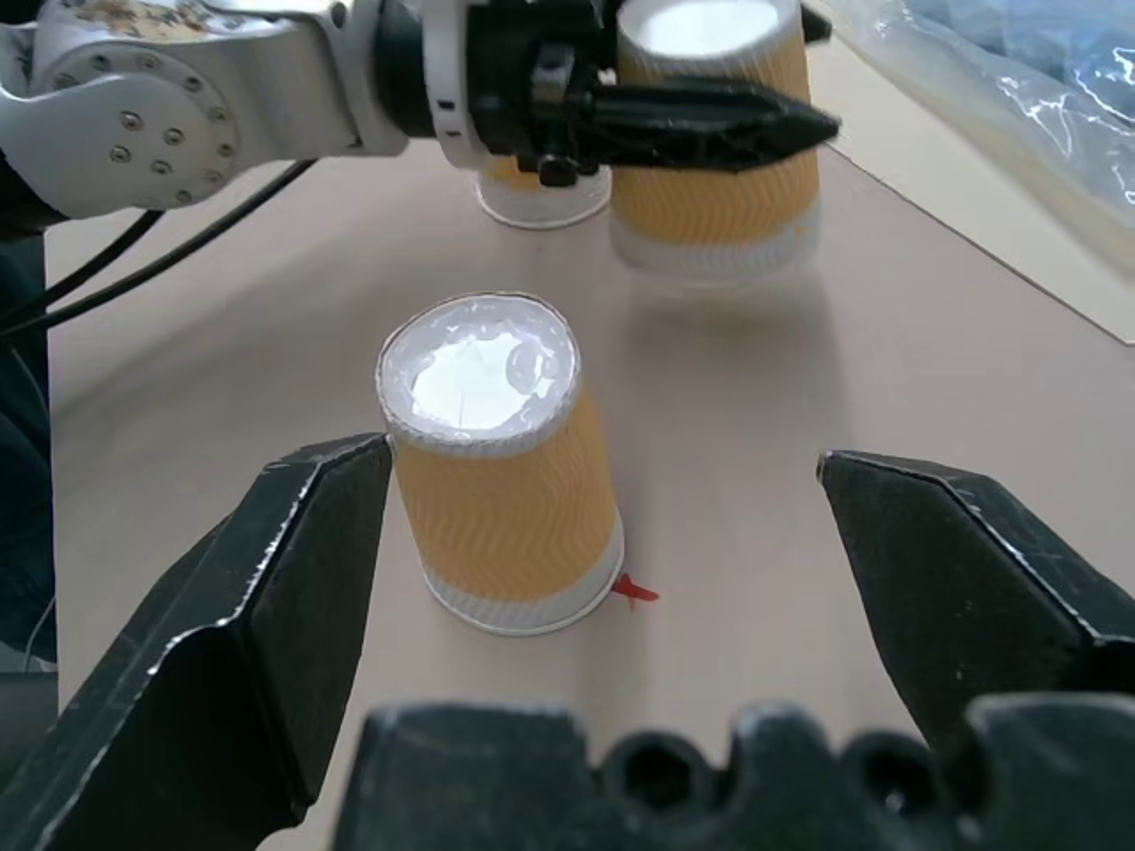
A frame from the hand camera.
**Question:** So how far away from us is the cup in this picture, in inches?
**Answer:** 6.9 inches.

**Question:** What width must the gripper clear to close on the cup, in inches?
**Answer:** 2.2 inches.

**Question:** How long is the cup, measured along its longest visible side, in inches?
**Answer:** 4.1 inches.

